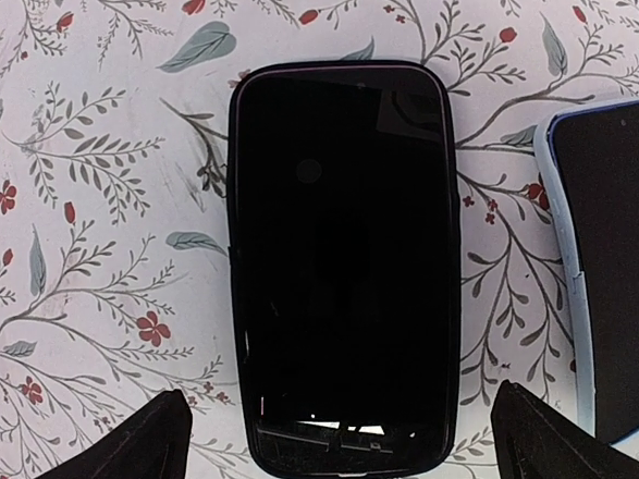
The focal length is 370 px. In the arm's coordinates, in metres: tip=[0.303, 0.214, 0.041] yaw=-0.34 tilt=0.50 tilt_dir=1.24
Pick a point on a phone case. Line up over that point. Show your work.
Phone case: pixel (576, 283)
Spot straight below the gripper: (339, 381)
Offset right in the image ≈ 0.090 m
Offset up in the image ≈ 0.029 m
Image right, in the arm's axes = (cos(yaw), sin(yaw)) = (cos(-0.34), sin(-0.34)) = (0.943, -0.333)
Image up, in the arm's axes = (-sin(yaw), cos(yaw)) = (0.333, 0.943)
Move = offset right * image right + offset up * image up = 0.090 * (0.943, -0.333) + 0.029 * (0.333, 0.943) = (0.095, -0.003) m
New position = tip + move = (0.303, 0.214) + (0.095, -0.003) = (0.398, 0.211) m
Length of the move = sqrt(0.095^2 + (-0.003)^2) = 0.095 m
Already lined up (within 0.02 m)? 0.095 >= 0.02, so no
